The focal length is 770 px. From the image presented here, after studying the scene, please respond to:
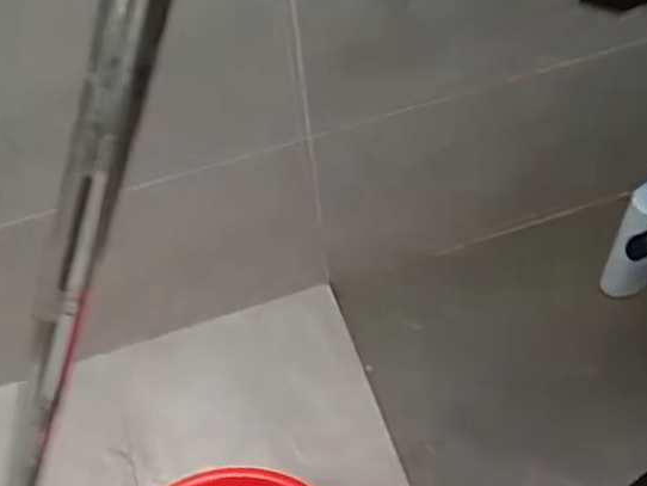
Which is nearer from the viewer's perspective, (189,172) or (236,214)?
(189,172)

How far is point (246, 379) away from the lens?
1323 millimetres

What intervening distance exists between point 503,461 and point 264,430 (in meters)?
0.380

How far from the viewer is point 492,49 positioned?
108.0 cm

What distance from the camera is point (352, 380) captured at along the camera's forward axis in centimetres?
130.9

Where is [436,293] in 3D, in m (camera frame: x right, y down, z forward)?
(0.202, 0.090, 1.387)

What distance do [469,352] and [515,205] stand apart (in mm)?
305

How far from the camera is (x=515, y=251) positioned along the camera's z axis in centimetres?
140.5

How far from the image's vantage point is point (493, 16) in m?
1.011

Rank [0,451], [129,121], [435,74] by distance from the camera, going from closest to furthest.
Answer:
1. [129,121]
2. [435,74]
3. [0,451]

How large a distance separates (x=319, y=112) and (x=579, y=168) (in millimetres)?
568

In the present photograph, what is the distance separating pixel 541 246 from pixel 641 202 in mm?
237

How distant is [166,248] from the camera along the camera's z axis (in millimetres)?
1230

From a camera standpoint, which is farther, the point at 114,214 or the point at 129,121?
the point at 114,214

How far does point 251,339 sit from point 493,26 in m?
0.670

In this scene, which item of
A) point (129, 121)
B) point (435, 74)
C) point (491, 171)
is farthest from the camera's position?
point (491, 171)

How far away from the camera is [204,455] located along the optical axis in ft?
4.068

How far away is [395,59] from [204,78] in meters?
0.262

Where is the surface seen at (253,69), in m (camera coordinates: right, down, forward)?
(-0.093, -0.230, 1.024)

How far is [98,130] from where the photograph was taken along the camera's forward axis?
25.9 cm

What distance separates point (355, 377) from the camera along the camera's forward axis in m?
1.313

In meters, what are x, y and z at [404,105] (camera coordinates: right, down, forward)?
(0.119, -0.203, 1.138)
